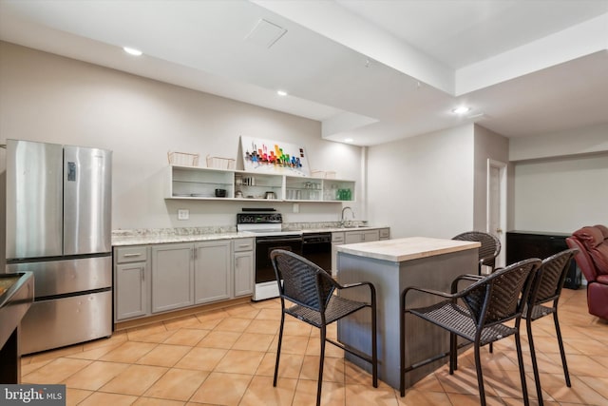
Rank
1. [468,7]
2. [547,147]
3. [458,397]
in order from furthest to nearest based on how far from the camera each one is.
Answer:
[547,147], [468,7], [458,397]

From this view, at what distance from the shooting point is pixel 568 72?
262 cm

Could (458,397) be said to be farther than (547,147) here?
No

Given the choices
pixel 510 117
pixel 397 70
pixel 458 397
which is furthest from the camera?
pixel 510 117

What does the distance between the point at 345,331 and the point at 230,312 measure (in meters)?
1.72

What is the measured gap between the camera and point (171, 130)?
3699 mm

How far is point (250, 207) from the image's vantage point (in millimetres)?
4320

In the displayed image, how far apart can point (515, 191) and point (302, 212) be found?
4.20 metres

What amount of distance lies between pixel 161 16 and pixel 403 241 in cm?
252

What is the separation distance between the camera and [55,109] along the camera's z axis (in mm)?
2988

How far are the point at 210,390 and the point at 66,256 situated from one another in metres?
1.76

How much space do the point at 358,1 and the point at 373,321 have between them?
2.35 m

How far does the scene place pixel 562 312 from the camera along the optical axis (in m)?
3.39

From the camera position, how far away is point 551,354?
2391mm

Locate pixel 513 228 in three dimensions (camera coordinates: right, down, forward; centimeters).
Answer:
(402, 49, 546)

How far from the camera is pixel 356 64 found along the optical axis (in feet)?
8.32

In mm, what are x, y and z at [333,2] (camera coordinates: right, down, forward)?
(229, -1536, 2180)

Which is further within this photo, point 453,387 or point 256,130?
point 256,130

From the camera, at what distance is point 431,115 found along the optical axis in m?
3.84

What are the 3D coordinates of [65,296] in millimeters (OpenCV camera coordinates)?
(-2108, 821, 2510)

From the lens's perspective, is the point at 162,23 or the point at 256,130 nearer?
the point at 162,23

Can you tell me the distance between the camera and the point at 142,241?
3.07m

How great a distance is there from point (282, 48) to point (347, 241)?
316 centimetres
